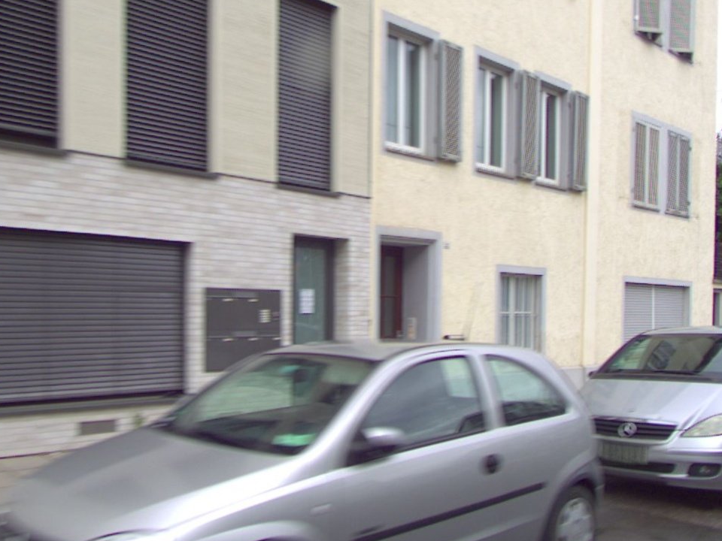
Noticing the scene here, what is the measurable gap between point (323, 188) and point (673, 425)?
15.7ft

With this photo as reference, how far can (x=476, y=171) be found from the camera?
12304mm

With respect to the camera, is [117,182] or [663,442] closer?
[663,442]

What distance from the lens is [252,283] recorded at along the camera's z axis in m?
8.63

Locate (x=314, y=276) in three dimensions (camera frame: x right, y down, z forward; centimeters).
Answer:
(-63, 9, 997)

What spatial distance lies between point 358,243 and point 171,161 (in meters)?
2.97

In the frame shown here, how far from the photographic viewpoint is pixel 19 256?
270 inches

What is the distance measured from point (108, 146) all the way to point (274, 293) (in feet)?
8.47

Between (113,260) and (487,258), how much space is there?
6.82 meters

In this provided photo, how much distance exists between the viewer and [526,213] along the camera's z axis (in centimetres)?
1343

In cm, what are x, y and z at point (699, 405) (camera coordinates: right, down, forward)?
(293, 115, 682)

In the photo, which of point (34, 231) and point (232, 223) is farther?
point (232, 223)

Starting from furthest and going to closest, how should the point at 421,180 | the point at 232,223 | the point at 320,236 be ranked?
the point at 421,180, the point at 320,236, the point at 232,223

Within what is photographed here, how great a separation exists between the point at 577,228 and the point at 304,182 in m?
7.16

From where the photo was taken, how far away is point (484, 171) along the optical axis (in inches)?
492

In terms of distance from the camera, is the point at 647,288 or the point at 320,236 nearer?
the point at 320,236

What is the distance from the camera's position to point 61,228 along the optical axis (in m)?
7.17

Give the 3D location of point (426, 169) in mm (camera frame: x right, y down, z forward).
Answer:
(932, -1434, 11444)

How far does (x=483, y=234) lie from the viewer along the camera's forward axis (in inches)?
492

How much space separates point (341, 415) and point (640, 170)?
13430mm

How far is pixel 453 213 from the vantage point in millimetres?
11912

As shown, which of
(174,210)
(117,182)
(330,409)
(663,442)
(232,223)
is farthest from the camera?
(232,223)

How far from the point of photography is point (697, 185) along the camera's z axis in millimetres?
18577
